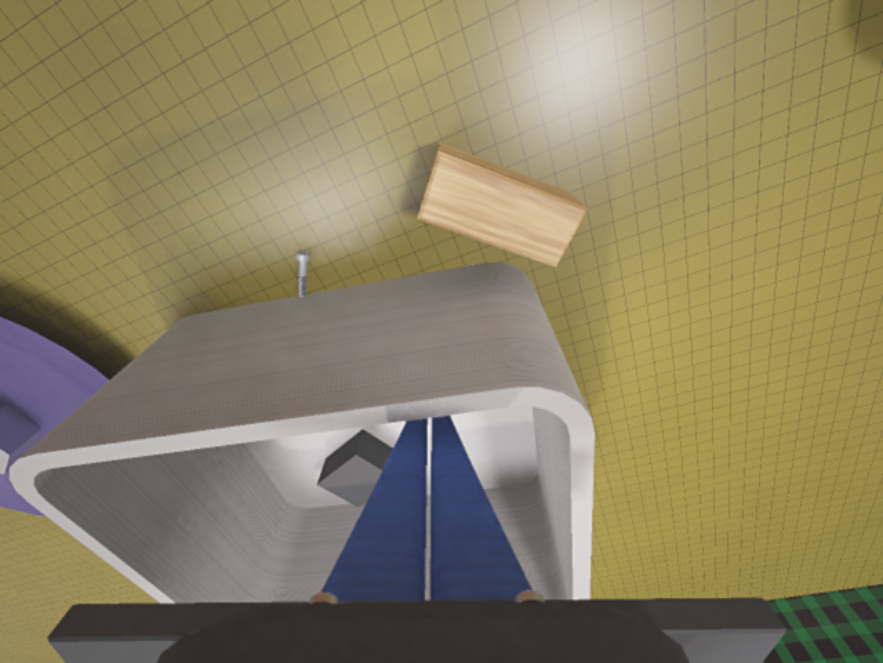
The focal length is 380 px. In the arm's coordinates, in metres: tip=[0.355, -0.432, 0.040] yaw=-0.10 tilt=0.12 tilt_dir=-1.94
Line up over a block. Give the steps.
Block: at (500, 206)
Spot straight below the gripper: (434, 321)
Offset right in the picture ~ 0.023 m
Offset up in the picture ~ 0.064 m
Picture right, in the arm's axes = (cos(yaw), sin(yaw)) = (cos(-0.10), sin(-0.10)) = (0.995, -0.100)
Picture up, in the arm's axes = (-sin(yaw), cos(yaw)) = (0.100, 0.995)
Move = offset right * picture right + offset up * picture up = 0.023 * (0.995, -0.100) + 0.064 * (0.100, 0.995) = (0.029, 0.061) m
Goal = tip + move = (0.355, -0.432) + (0.029, 0.061) = (0.384, -0.371) m
Distance to move = sqrt(0.029**2 + 0.061**2) = 0.068 m
Already lined up (within 0.02 m)? 0.068 >= 0.02, so no
